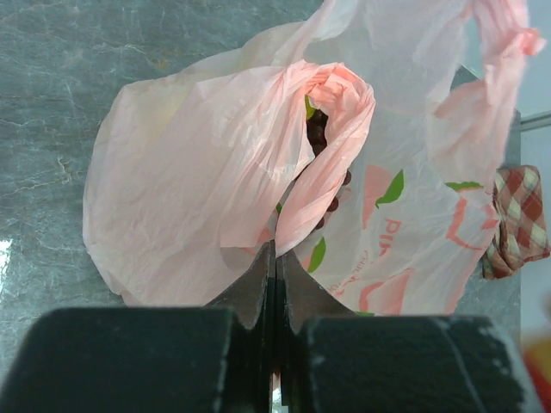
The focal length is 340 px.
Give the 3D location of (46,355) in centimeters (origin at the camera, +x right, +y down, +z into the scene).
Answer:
(-2.2, 1.4, 3.1)

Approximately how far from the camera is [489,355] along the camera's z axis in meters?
0.031

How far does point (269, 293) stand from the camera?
0.093 metres

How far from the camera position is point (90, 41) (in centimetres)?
30.7

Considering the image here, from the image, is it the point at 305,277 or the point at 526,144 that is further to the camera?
the point at 526,144

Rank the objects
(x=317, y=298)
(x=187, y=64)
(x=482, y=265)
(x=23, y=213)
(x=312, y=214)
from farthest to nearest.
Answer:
(x=482, y=265)
(x=187, y=64)
(x=23, y=213)
(x=312, y=214)
(x=317, y=298)

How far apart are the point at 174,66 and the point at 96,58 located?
7.2 cm

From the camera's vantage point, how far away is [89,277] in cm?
29.2

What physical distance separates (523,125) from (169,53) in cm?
89.3

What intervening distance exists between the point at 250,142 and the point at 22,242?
24.3cm

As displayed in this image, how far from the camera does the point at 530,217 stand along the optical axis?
73.9 centimetres

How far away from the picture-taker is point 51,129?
0.285 metres

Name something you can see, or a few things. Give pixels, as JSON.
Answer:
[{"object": "plastic bag", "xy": [189, 189]}]

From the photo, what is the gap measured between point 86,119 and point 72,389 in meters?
0.327

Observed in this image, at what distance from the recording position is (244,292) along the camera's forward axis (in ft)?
0.299

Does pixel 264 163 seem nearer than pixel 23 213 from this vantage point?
Yes

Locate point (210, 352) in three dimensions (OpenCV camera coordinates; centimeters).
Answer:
(-0.7, 1.4, 3.1)

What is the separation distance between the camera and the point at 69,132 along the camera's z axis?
0.292 m
